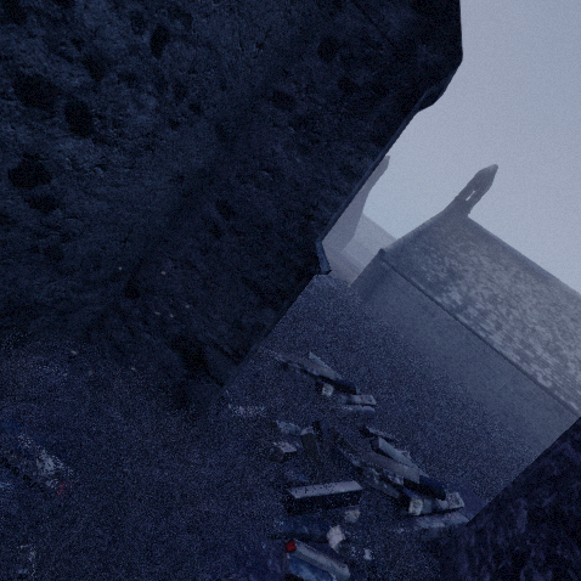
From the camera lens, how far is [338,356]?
910 centimetres

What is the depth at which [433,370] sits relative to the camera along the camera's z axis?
1618cm

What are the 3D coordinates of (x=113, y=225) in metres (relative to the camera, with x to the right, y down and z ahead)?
(-1.33, -0.49, 2.89)

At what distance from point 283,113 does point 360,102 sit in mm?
604

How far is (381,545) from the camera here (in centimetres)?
420

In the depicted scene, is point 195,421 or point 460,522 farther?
point 460,522

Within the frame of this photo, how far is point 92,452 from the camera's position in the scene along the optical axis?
272 centimetres

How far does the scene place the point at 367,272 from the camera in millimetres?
24602

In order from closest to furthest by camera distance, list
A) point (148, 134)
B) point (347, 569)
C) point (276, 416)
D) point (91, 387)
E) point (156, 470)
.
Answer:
1. point (148, 134)
2. point (156, 470)
3. point (91, 387)
4. point (347, 569)
5. point (276, 416)

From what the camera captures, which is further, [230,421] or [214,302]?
[230,421]

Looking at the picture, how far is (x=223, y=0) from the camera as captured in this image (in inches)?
90.7

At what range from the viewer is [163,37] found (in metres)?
2.20

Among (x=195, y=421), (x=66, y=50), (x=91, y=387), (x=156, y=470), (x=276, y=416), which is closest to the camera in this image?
(x=66, y=50)

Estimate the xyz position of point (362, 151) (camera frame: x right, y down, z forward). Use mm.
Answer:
(566, -1099, 3025)

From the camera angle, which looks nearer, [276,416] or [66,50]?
[66,50]

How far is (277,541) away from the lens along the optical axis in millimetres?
3683

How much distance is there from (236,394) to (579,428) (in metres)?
4.02

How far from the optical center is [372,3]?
2823mm

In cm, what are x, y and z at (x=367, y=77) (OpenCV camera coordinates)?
(59, -164, 294)

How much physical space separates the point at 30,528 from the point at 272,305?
2086 mm

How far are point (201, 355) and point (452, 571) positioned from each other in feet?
12.8

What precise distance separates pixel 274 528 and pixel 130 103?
11.7 feet

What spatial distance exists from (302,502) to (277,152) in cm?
329
